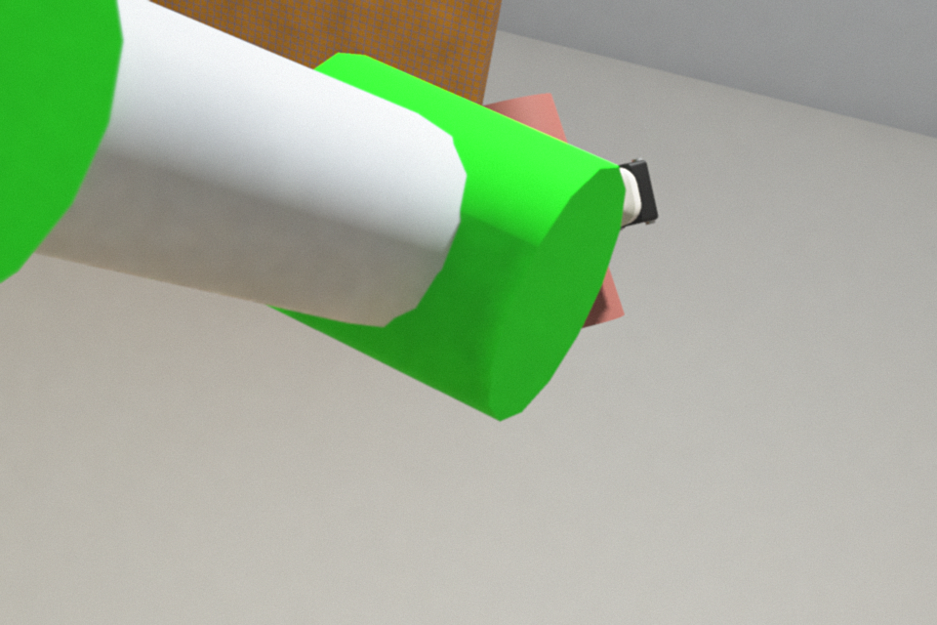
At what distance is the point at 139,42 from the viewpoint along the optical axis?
1.258ft

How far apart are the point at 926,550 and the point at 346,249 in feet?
6.361

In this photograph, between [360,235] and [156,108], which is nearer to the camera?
[156,108]

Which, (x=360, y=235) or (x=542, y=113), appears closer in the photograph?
(x=360, y=235)

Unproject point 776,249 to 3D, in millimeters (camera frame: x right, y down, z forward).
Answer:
(491, -100, 2758)

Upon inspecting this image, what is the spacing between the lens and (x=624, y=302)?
2583 millimetres

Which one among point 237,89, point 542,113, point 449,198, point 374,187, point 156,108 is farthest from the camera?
point 542,113

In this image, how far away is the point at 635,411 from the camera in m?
2.388

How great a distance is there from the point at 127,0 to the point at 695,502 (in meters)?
1.931

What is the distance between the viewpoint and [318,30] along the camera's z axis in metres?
2.354

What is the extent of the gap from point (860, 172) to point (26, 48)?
2.767 metres

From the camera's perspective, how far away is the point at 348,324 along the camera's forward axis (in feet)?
1.695

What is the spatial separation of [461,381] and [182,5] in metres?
1.995

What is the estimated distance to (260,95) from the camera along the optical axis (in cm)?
41.7

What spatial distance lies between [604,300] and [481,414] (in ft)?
5.120

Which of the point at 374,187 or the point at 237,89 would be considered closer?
the point at 237,89

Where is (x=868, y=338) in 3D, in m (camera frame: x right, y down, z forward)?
(0.602, 0.039, 2.607)

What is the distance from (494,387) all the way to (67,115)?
0.184 metres

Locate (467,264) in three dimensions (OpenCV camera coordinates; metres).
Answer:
(0.000, -0.014, 0.488)

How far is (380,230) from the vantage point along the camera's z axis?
462mm

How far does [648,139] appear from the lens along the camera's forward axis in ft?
9.722

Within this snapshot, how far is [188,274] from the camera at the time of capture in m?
0.429

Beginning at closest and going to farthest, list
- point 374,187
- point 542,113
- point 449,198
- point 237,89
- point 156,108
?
point 156,108
point 237,89
point 374,187
point 449,198
point 542,113
